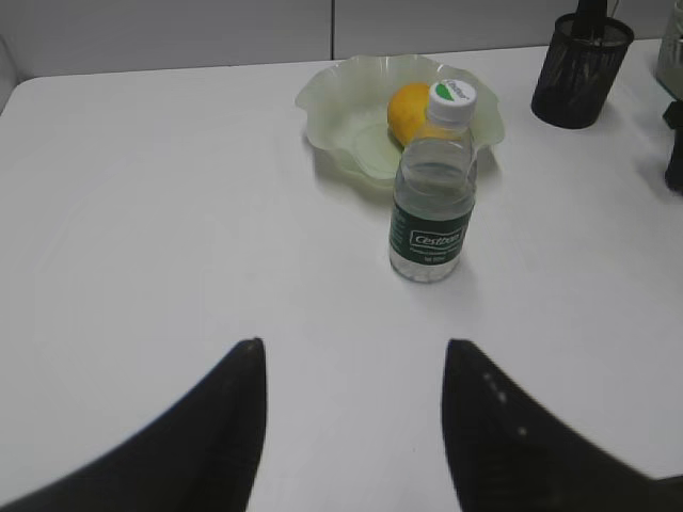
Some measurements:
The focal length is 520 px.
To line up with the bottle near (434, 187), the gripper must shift right.
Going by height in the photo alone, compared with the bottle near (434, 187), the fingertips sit lower.
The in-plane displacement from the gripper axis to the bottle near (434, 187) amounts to 6.2 cm right and 2.8 cm down.
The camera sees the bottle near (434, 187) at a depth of 37.2 cm.
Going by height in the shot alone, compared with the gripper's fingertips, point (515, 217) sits higher.
